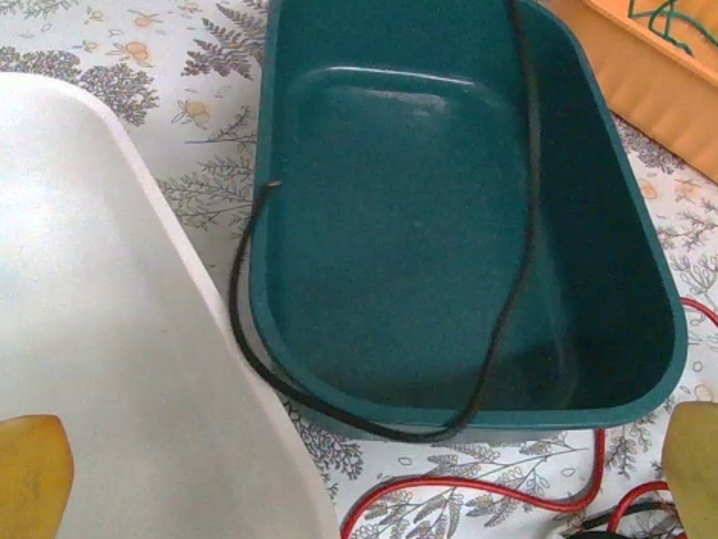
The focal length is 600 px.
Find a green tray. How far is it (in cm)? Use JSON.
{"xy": [456, 205], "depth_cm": 31.7}
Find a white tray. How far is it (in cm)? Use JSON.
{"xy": [13, 282], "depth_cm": 25.0}
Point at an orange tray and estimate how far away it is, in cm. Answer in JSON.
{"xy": [717, 83], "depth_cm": 31.9}
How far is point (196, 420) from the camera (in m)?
0.230
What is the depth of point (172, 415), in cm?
23.1
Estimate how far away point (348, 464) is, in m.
0.235
